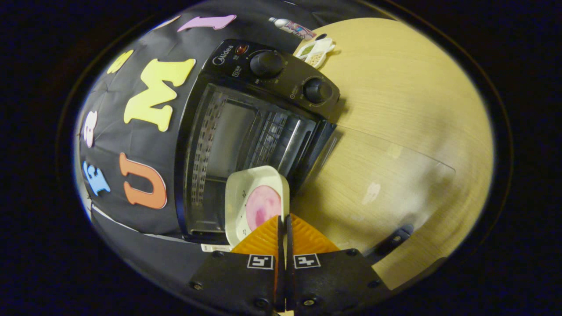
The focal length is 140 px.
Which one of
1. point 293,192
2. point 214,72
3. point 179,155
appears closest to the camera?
point 214,72

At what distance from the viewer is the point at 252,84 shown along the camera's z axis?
11.7 centimetres

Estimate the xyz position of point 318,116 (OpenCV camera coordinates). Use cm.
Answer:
(5.0, -6.9, 17.5)

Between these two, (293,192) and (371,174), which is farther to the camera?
(293,192)

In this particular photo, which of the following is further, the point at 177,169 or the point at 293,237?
the point at 177,169

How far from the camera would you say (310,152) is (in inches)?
7.68

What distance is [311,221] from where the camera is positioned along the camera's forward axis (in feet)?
0.668

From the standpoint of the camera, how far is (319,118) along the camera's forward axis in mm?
182

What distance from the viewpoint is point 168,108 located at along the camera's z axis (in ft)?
1.263

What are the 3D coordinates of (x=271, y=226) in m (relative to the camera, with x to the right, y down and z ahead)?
(-0.009, 0.069, 0.117)

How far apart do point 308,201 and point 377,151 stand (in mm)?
139

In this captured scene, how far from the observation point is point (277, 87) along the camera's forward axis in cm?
12.8

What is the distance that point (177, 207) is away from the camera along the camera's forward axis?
15.0cm

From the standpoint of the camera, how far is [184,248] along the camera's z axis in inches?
16.16

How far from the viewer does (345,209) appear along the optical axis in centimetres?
16.1

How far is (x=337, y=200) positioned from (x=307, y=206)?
0.194 feet

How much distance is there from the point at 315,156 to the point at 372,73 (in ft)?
0.611

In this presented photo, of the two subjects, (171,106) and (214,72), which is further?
(171,106)

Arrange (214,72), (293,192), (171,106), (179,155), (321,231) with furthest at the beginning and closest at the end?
(171,106), (293,192), (321,231), (179,155), (214,72)

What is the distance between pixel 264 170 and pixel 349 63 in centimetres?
27.1

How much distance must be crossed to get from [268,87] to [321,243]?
0.167m

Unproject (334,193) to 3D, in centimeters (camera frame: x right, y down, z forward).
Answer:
(7.4, 5.1, 18.3)

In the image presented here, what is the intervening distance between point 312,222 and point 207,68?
267 millimetres
